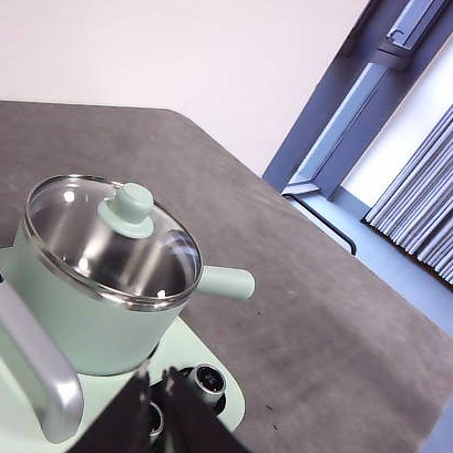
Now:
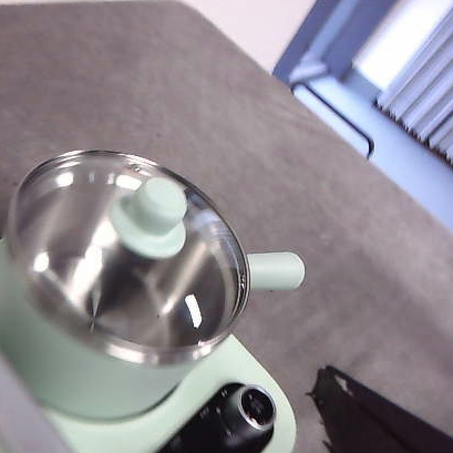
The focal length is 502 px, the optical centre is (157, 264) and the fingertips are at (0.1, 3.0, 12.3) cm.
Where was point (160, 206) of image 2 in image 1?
[133, 198]
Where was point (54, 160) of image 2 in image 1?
[59, 177]
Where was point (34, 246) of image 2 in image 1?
[44, 235]
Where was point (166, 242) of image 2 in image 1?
[139, 228]
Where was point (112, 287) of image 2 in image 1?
[99, 269]
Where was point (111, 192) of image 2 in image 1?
[100, 201]
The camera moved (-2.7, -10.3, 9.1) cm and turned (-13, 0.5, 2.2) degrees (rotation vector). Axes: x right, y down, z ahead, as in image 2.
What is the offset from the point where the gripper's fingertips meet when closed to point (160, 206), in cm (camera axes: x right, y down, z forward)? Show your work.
Same point in image 1: (133, 198)
Lens distortion: small
Without the rotation = (133, 198) rotated by (13, -0.5, -2.2) degrees = (122, 78)
Shift in y = 78 - 206 = -128 px
Pixels from centre = 78 - 264 = -186 px
Depth = (focal length * move down - pixels from centre * move ahead) / shift = (502 * (-10.3) - (-186) * 9.1) / (-128) = (-5170.6 - (-1692.6)) / (-128) = -3478 / (-128) = 27.2 cm
Right of the camera = (x - centre x) * depth / focal length = (160 - 157) * 27.2 / 502 = 0.2 cm
Down from the camera = (y - centre y) * depth / focal length = (206 - 264) * 27.2 / 502 = -3.1 cm
Offset = (right, down, depth) - fingertips = (0.2, -3.1, 27.2) - (0.1, 3.0, 12.3) = (0.1, -6.1, 14.9) cm
Between the fingers? no
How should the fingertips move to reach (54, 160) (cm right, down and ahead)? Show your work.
Same point in image 1: (59, 177)
Lens distortion: small
Without the rotation = (59, 177) rotated by (13, -0.5, -2.2) degrees = (42, 57)
Shift in y = 57 - 160 = -103 px
Pixels from centre = 57 - 264 = -207 px
Depth = (focal length * move down - pixels from centre * move ahead) / shift = (502 * (-10.3) - (-207) * 9.1) / (-103) = (-5170.6 - (-1883.7)) / (-103) = -3286.9 / (-103) = 31.9 cm
Right of the camera = (x - centre x) * depth / focal length = (54 - 157) * 31.9 / 502 = -6.5 cm
Down from the camera = (y - centre y) * depth / focal length = (160 - 264) * 31.9 / 502 = -6.6 cm
Offset = (right, down, depth) - fingertips = (-6.5, -6.6, 31.9) - (0.1, 3.0, 12.3) = (-6.6, -9.6, 19.6) cm
Between the fingers? no
